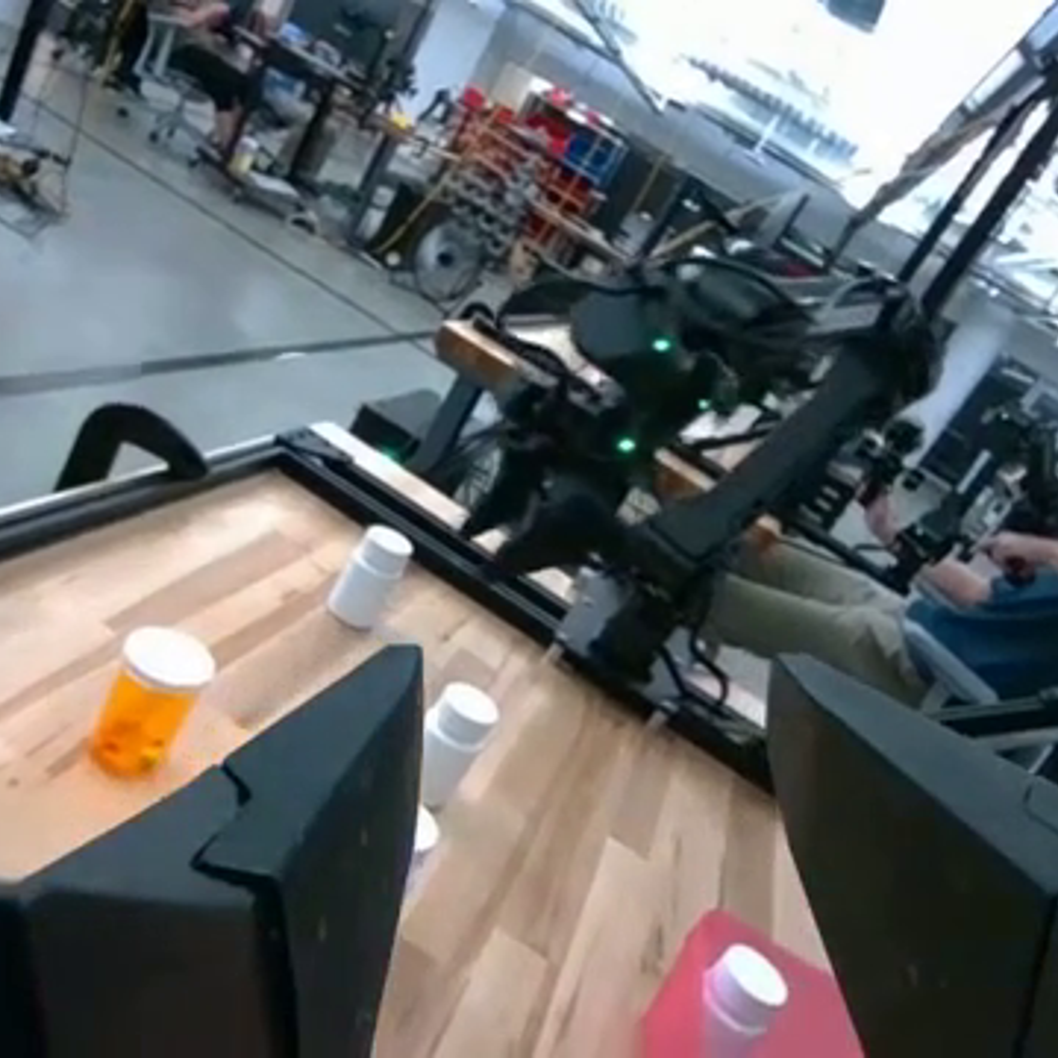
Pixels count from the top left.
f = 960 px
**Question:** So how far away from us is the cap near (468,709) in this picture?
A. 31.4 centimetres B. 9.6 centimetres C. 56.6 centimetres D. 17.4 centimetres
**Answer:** C. 56.6 centimetres

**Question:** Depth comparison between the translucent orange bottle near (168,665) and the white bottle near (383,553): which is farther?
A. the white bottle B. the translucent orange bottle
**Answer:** A. the white bottle

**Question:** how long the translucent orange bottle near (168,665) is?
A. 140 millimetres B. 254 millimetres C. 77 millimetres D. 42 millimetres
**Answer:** C. 77 millimetres

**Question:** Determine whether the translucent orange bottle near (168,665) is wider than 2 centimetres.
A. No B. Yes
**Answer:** B. Yes

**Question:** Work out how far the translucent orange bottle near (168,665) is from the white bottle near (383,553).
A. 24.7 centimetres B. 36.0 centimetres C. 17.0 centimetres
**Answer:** A. 24.7 centimetres

